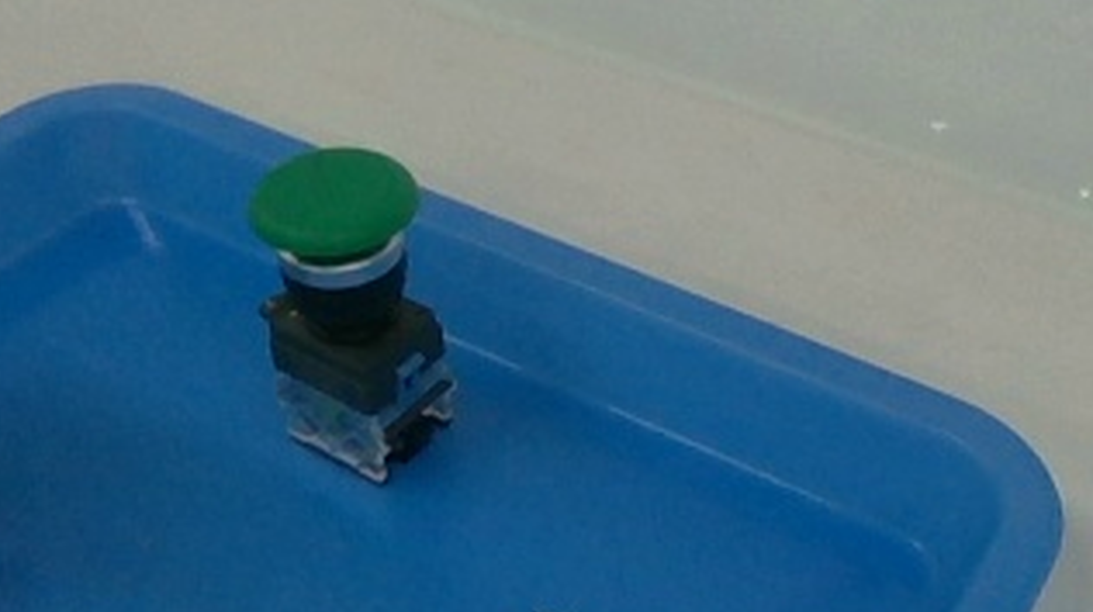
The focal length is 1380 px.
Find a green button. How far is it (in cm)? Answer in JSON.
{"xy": [337, 202], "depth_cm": 30.8}
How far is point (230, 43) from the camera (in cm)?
52.0
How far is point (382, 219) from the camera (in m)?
0.305
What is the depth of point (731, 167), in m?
0.467
